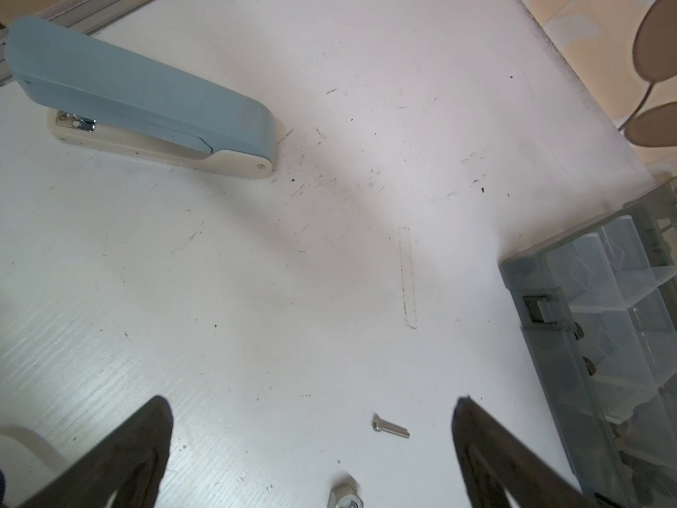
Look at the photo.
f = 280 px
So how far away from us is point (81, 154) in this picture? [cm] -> Approximately 18.6cm.
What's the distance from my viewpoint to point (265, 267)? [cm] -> The depth is 22.5cm.
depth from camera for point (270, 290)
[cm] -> I'd estimate 22.4cm.
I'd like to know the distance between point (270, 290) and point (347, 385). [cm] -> Straight line: 9.8cm.
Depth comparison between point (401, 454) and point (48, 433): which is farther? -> Point (401, 454) is the farther one.
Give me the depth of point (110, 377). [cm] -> That's 17.4cm.
